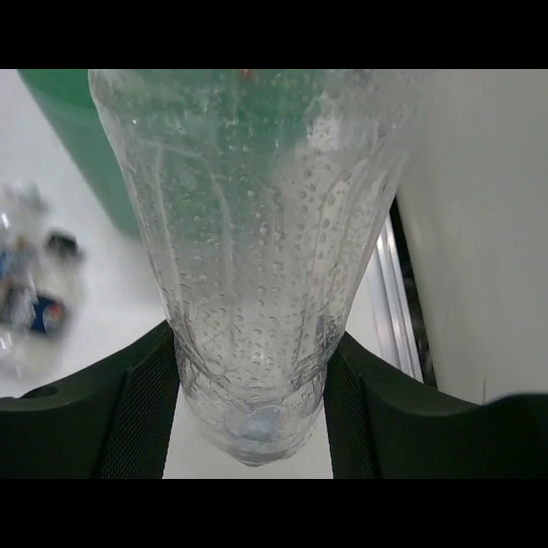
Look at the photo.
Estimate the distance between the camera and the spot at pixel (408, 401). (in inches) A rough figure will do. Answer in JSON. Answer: {"estimate_in": 3}
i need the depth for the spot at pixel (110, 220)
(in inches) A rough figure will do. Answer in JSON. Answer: {"estimate_in": 19}
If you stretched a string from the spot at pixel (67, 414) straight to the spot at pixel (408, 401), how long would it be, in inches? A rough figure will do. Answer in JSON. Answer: {"estimate_in": 2}
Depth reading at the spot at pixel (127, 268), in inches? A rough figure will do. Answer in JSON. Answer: {"estimate_in": 18}
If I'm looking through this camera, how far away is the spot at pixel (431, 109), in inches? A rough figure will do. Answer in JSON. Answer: {"estimate_in": 21}
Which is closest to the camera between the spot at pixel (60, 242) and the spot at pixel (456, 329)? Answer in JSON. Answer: {"estimate": "spot at pixel (60, 242)"}
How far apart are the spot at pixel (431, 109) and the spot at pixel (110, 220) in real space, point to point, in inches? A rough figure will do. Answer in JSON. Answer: {"estimate_in": 18}
